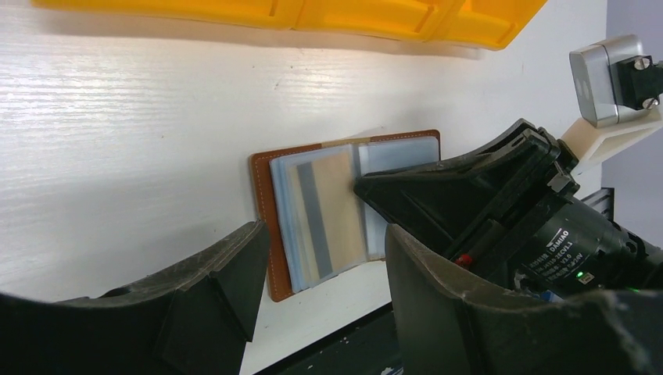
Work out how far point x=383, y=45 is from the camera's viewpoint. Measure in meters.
0.281
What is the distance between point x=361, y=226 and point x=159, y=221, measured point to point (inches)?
5.7
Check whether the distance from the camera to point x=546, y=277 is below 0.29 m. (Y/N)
Y.
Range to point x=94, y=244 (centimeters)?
17.3
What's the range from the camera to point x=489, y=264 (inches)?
7.9
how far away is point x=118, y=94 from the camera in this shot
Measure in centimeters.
17.4
